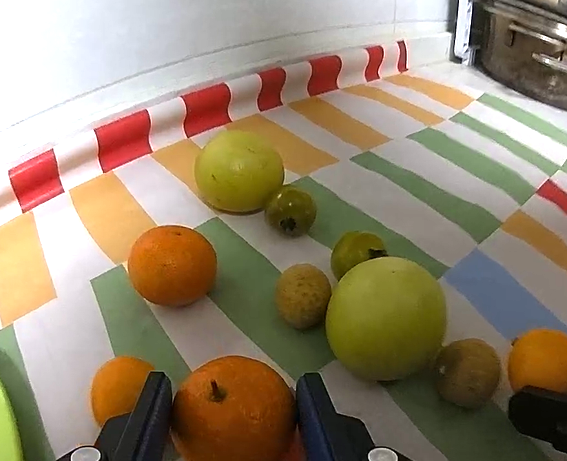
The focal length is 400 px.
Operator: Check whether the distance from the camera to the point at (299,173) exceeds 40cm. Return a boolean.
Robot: False
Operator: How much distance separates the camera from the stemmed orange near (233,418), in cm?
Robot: Approximately 9.8cm
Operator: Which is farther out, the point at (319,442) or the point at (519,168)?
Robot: The point at (519,168)
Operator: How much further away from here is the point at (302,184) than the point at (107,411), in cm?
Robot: Approximately 14.5cm
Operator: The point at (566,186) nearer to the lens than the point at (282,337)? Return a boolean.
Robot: False
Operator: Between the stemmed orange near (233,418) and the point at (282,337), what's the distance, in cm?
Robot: Approximately 7.5cm
